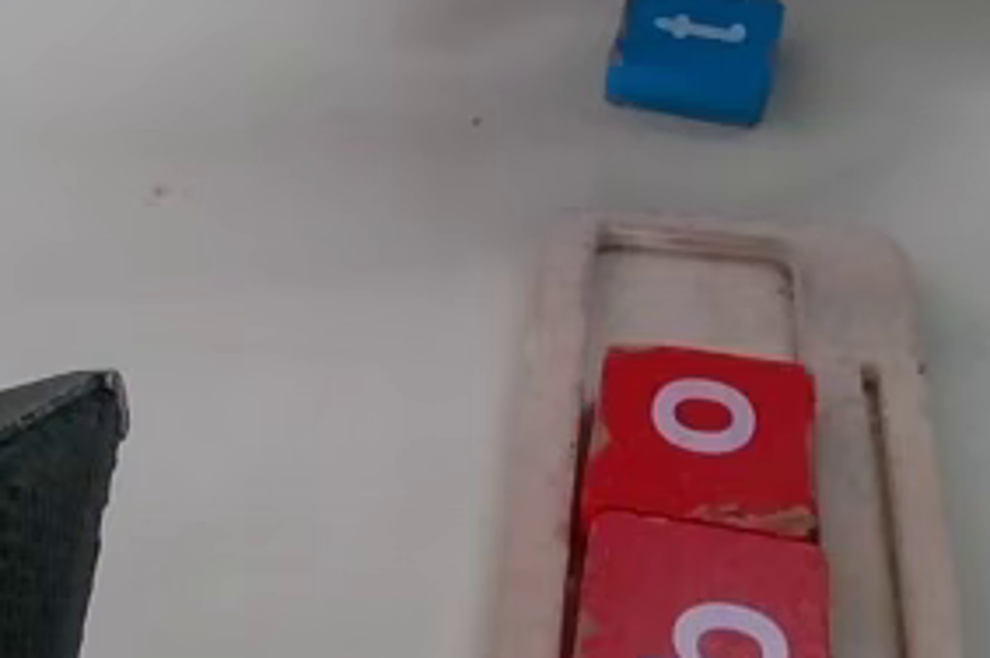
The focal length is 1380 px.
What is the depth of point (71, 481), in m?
0.09
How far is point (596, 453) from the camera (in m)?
0.18
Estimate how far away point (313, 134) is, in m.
0.25
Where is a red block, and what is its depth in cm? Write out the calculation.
Position in the image: (697, 649)
Endpoints: (574, 624), (829, 646)
Apparent size = sqrt((829 - 574)**2 + (646 - 624)**2) = 256 px
Real size ~ 3.1 cm
Depth = focal length * real size / apparent size = 1380 * 3.1 / 256 = 16.7 cm
